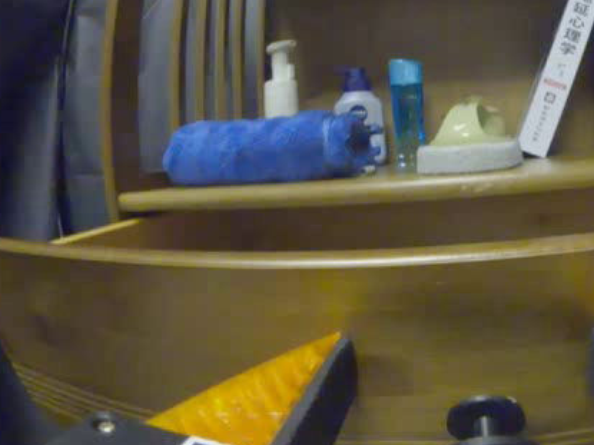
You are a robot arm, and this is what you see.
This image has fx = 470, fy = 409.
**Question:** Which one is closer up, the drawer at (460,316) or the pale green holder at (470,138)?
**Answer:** drawer

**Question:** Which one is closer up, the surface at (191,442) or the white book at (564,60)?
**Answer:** surface at (191,442)

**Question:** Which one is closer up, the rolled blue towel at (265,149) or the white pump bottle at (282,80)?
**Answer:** rolled blue towel

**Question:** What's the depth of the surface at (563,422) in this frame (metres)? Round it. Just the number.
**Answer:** 0.14

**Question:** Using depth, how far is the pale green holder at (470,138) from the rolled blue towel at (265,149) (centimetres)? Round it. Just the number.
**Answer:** 16

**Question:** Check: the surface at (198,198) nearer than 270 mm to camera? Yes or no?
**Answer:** no

